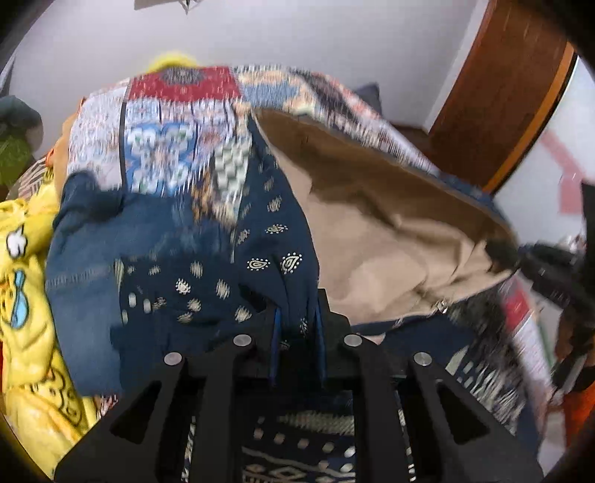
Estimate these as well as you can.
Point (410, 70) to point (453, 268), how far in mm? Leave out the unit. 1787
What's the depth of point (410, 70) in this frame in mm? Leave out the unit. 1186
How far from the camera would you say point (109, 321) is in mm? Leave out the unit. 164
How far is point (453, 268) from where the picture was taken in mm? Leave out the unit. 158
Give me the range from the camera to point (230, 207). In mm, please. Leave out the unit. 273
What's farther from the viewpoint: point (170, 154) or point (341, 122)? point (341, 122)
